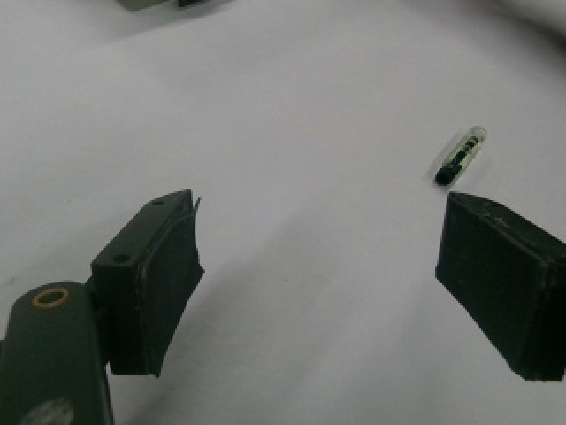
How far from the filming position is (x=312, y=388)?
12.3 centimetres

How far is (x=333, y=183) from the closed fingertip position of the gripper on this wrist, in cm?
6.5

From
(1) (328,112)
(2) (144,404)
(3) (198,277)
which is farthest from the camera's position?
(1) (328,112)

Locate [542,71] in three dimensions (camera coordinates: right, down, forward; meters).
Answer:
(0.198, -0.108, 0.294)

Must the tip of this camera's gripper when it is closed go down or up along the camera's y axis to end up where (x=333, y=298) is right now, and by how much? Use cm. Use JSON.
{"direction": "down", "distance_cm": 3.0}

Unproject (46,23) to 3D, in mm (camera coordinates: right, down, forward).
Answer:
(-110, -88, 176)

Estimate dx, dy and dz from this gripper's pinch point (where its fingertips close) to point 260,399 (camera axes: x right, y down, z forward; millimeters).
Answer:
(-16, 55, 5)

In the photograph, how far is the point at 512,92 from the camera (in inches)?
10.41

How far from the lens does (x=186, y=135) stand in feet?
0.538

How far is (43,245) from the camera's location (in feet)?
0.402

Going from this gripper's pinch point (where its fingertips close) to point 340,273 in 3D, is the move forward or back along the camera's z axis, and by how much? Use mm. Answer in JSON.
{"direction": "forward", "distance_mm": 37}

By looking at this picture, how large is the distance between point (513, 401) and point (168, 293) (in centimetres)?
13.5

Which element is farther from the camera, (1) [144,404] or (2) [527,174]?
(2) [527,174]

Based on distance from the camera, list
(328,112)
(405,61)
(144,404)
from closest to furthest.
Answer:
(144,404), (328,112), (405,61)

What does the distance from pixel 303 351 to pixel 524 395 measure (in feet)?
0.286

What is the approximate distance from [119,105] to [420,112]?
0.161m

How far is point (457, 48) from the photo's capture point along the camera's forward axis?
0.277 meters

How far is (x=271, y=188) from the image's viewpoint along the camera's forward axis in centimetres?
16.1

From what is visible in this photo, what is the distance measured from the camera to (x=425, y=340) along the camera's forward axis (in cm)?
14.3

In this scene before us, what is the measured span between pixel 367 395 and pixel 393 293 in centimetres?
4.1

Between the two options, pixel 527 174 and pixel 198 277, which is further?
pixel 527 174

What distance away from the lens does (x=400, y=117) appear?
0.702 feet

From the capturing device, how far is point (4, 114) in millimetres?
144

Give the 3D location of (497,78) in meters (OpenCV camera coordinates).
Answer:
(0.151, -0.094, 0.270)

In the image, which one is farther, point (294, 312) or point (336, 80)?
point (336, 80)

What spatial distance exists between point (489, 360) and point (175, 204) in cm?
13.2
